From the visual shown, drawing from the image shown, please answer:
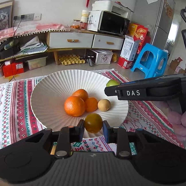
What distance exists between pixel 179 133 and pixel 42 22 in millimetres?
1371

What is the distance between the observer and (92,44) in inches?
44.66

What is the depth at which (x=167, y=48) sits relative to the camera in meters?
3.40

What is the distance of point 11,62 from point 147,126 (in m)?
1.13

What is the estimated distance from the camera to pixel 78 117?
0.706ft

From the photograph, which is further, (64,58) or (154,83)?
(64,58)

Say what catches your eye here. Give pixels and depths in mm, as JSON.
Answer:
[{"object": "tan round fruit", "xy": [103, 105], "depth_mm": 217}, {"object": "dark olive-brown fruit", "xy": [93, 122], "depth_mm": 143}, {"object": "patterned woven cloth", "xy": [7, 102], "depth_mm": 201}, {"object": "white ribbed bowl", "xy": [41, 91], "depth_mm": 222}]

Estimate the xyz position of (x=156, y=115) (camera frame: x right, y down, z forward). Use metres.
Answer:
(0.181, 0.064, 0.262)

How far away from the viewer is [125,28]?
45.02 inches

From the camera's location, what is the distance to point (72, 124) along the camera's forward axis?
7.26 inches

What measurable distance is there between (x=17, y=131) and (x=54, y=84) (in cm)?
14.4

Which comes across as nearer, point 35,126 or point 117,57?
point 35,126

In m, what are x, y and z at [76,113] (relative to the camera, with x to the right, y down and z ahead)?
(-0.031, 0.040, 0.202)

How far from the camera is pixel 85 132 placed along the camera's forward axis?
0.543 ft

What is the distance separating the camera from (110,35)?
3.787ft

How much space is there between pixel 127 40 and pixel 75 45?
671 mm

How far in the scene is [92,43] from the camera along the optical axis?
112.1cm
